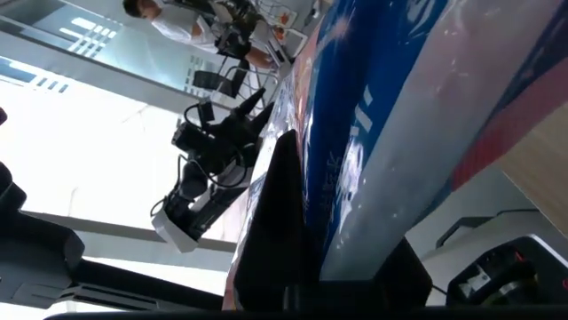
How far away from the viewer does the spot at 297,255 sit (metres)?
0.068 metres

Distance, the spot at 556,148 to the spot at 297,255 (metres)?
0.402 metres

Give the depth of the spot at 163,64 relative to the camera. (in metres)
3.554 metres

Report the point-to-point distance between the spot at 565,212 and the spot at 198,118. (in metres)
0.580 metres

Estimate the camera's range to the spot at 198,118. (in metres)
0.603 metres

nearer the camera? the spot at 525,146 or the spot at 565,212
the spot at 565,212

